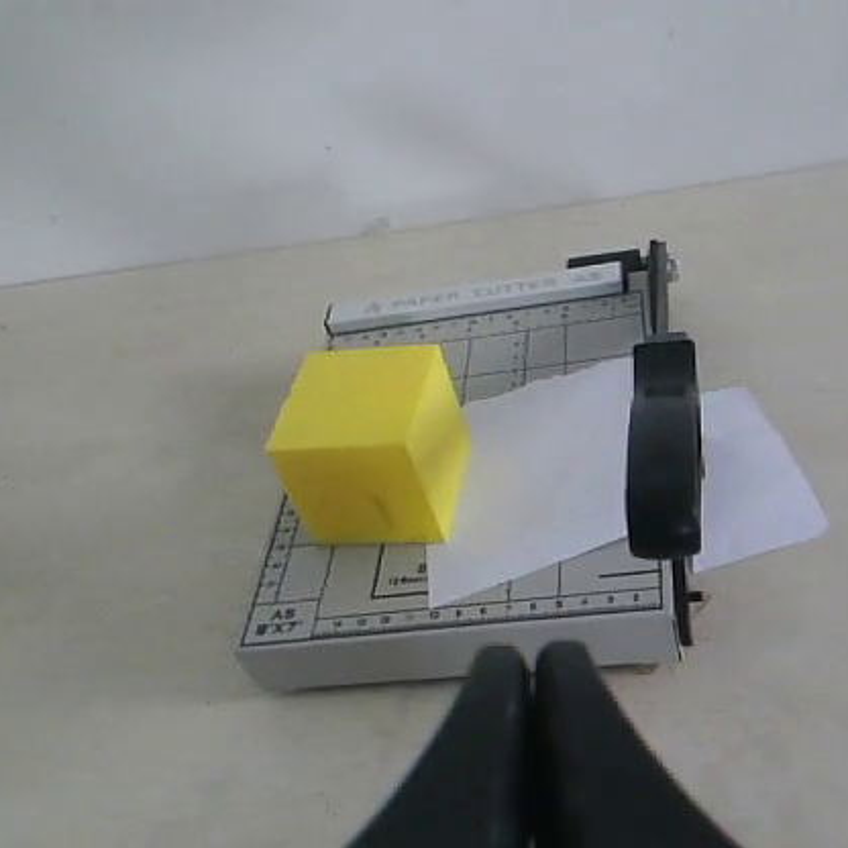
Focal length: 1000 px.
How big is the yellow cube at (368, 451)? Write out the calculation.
Actual size ≈ 8.3 cm
Edges: (365, 349), (372, 542)
Apparent size = √((372 − 365)² + (542 − 349)²) = 193 px
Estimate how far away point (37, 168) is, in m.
0.683
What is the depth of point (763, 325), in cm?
53.9
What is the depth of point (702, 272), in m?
0.584
